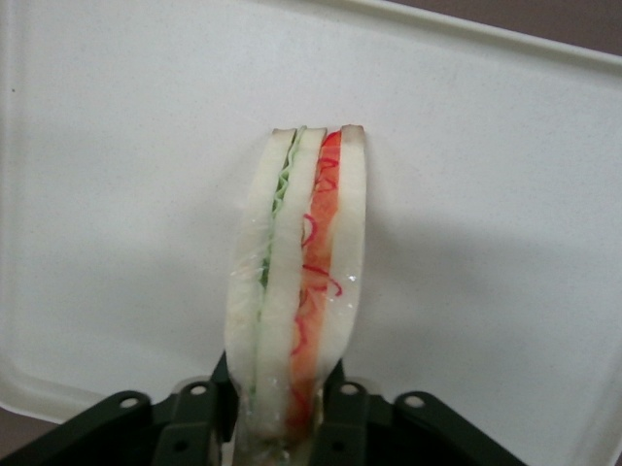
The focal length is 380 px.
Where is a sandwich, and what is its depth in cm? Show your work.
Position in the image: (297, 281)
Edge pixels: (227, 288), (359, 302)
Apparent size = sqrt((359 - 227)^2 + (302 - 288)^2) = 133 px
Real size ≈ 4.5 cm
Depth = focal length * real size / apparent size = 380 * 4.5 / 133 = 12.9 cm
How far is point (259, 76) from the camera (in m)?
0.187
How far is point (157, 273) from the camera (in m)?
0.216
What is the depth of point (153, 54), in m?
0.189
